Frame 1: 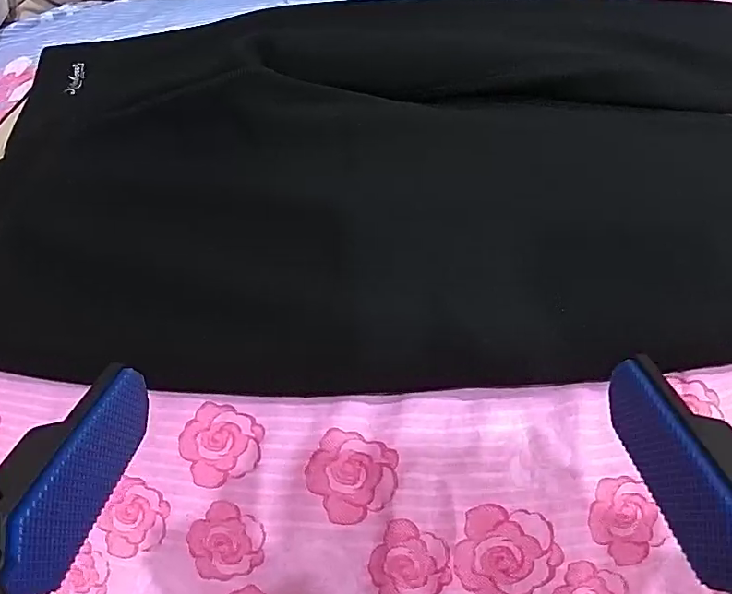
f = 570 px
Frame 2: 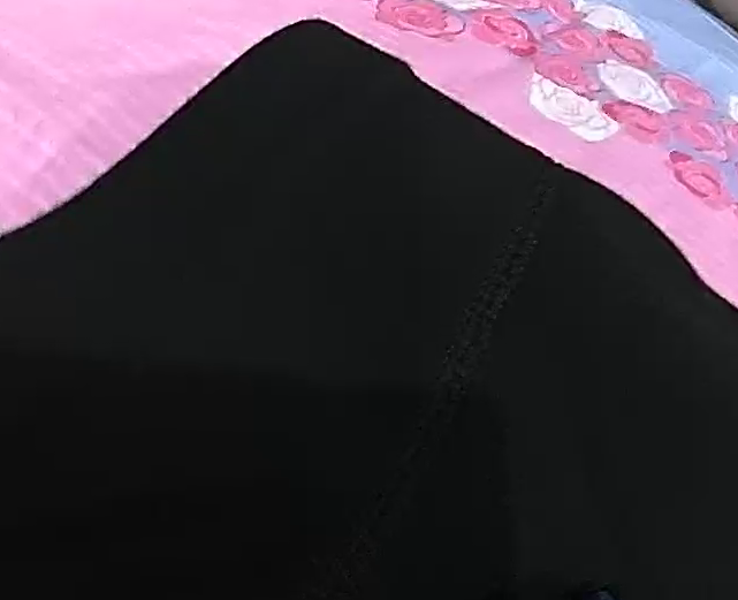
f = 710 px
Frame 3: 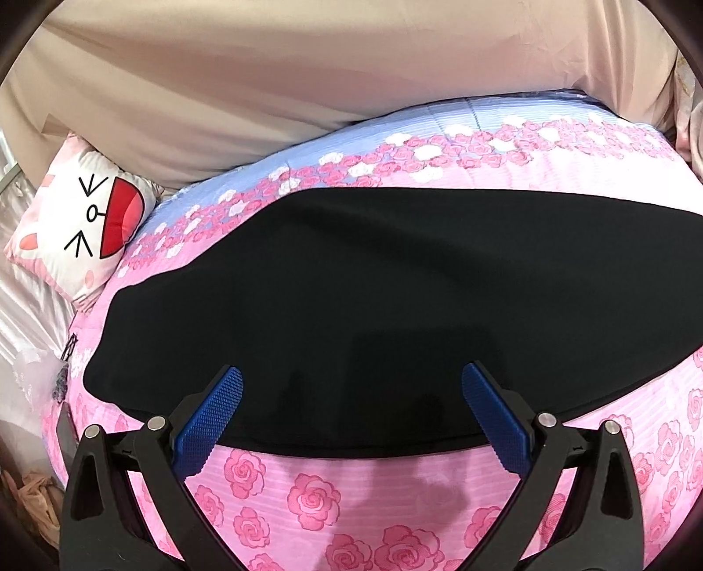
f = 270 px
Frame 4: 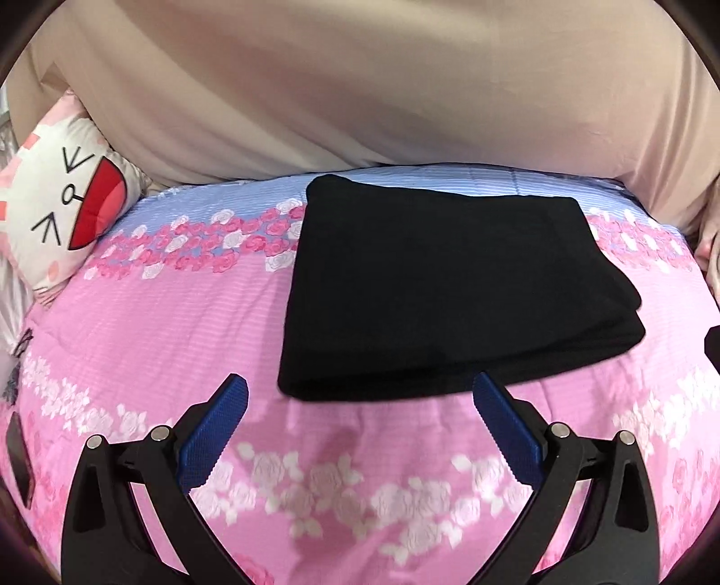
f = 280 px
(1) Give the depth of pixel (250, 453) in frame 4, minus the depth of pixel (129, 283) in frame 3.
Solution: -216 mm
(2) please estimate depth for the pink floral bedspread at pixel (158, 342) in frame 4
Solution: about 216 mm
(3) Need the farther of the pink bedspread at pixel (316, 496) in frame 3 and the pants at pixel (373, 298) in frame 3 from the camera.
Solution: the pants
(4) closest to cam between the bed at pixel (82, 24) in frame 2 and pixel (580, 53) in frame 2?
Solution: the bed at pixel (82, 24) in frame 2
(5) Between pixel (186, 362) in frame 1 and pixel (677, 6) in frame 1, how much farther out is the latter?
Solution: about 126 mm
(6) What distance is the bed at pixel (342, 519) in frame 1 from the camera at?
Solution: about 198 mm
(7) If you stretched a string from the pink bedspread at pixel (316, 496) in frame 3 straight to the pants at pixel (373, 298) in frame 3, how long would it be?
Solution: about 137 mm
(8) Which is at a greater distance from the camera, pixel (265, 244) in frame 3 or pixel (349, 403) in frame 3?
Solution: pixel (265, 244) in frame 3
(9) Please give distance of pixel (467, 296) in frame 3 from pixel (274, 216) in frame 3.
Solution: about 195 mm
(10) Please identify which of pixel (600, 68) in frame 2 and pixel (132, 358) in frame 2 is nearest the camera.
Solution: pixel (132, 358) in frame 2
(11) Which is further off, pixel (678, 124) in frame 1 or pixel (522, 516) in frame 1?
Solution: pixel (678, 124) in frame 1
